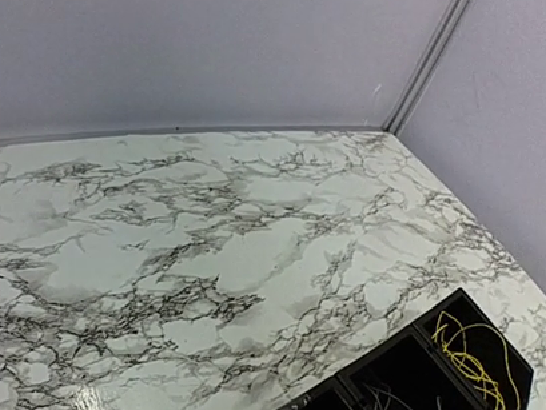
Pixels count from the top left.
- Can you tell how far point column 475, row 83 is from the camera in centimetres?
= 87.5
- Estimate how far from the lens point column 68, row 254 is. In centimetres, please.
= 44.4
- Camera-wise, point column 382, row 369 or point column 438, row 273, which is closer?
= point column 382, row 369
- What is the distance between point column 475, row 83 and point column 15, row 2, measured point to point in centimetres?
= 85.5
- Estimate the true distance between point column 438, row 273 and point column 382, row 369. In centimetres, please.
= 25.6
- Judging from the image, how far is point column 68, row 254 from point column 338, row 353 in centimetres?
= 31.2
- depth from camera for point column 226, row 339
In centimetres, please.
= 43.9
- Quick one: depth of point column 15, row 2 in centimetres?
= 43.9
